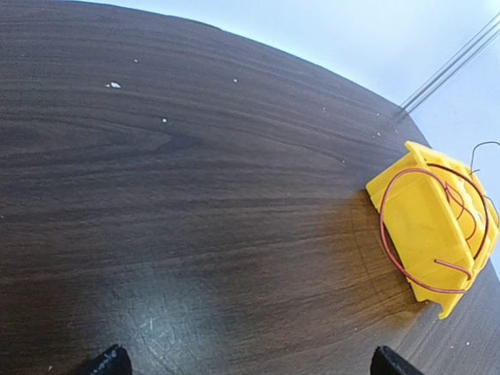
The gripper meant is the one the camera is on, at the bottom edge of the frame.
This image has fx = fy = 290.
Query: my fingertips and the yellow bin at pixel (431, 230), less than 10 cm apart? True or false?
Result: False.
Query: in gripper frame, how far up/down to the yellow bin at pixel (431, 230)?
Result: 3.0 cm down.
